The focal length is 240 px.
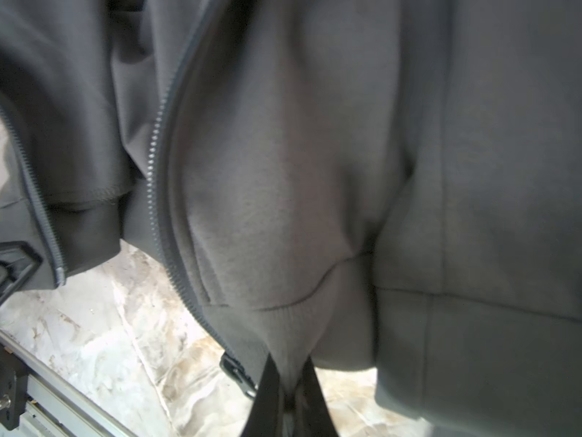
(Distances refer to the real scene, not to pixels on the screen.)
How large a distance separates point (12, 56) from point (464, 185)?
222 mm

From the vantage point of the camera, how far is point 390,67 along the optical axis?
0.294 feet

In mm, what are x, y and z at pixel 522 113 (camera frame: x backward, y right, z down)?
(-84, 79, -34)

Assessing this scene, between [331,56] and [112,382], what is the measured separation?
11.34 inches

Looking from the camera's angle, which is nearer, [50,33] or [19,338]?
[50,33]

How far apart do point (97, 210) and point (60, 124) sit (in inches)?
1.90

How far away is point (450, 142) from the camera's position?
9.1cm

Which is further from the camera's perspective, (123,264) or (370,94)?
(123,264)

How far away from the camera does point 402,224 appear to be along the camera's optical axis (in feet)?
0.339

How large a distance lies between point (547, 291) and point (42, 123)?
0.795 feet

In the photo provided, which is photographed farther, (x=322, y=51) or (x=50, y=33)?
(x=50, y=33)

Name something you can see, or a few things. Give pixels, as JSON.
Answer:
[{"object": "zipper slider", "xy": [238, 372]}]

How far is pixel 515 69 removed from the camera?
8.3 centimetres

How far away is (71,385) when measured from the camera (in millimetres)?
239

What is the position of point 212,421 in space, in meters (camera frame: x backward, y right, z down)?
(-0.179, -0.058, 0.138)

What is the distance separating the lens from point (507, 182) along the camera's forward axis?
87 millimetres

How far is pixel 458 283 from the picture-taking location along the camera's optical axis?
99 millimetres

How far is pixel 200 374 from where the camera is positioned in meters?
0.181
